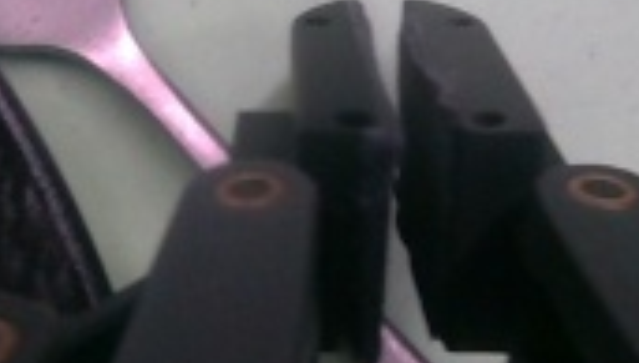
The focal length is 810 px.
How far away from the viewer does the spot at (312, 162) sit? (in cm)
~7.9 cm.

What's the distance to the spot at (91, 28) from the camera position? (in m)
~0.103 m.

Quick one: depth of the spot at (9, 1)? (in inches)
~4.0 in.

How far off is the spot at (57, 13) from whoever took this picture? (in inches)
~4.0 in.

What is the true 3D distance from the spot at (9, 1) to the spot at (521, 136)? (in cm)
~6.5 cm.

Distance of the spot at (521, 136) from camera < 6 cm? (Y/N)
N.

